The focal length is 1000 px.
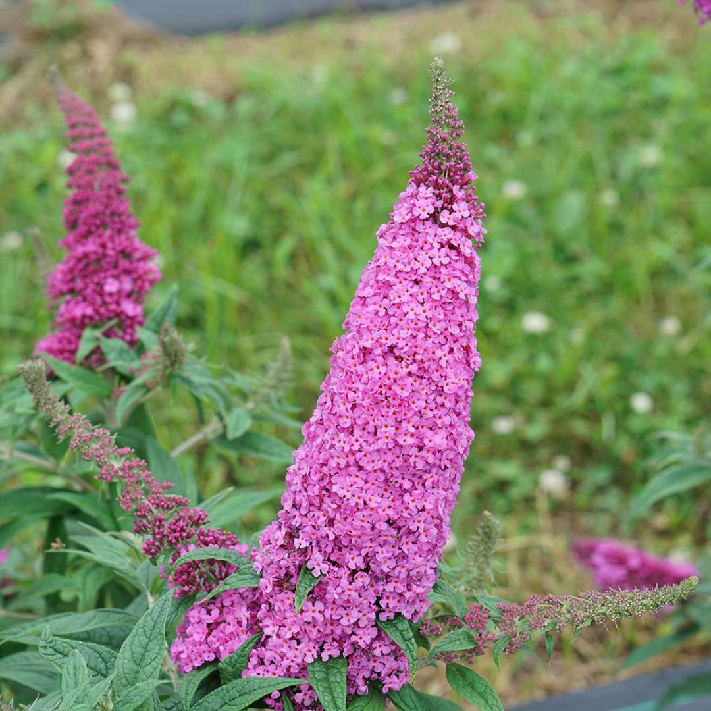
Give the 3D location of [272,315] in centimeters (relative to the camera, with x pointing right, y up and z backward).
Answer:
(-35, 17, -417)

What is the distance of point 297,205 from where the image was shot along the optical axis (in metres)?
4.48

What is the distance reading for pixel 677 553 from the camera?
3297 millimetres

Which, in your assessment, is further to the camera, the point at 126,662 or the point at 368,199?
the point at 368,199

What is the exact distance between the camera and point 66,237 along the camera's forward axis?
2.12 m

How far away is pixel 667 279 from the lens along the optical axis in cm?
423

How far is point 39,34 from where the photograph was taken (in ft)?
18.1

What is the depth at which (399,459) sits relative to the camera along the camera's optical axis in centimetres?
132

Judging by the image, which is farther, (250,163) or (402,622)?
(250,163)

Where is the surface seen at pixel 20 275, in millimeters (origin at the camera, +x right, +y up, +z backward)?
(-1425, 340, -4258)

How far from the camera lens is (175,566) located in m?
1.42

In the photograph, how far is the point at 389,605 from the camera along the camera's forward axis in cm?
137

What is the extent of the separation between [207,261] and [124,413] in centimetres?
228

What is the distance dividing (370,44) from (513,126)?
1092mm

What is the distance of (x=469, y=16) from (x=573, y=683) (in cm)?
402

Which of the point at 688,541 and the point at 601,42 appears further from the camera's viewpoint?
the point at 601,42

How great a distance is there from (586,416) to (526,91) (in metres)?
1.91

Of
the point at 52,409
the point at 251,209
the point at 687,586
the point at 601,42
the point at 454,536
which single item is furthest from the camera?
the point at 601,42

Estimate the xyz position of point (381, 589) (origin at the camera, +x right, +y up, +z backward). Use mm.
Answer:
(35, -319, -1364)

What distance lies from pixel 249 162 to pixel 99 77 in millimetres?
1207

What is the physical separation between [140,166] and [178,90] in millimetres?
791

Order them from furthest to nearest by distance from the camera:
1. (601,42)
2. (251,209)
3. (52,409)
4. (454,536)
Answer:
(601,42), (251,209), (454,536), (52,409)

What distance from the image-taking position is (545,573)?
3.46 m
